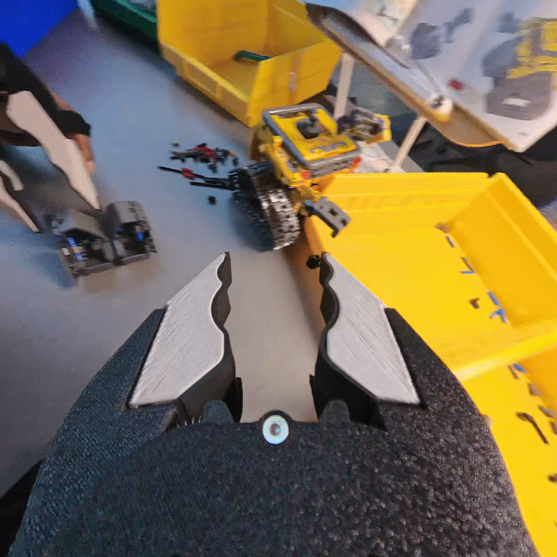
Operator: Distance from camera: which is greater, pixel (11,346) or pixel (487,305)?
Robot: My answer is pixel (487,305).
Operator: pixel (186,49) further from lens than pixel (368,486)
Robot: Yes
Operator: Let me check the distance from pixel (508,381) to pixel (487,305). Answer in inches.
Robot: Somewhere around 4.2 inches.
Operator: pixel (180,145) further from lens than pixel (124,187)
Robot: Yes
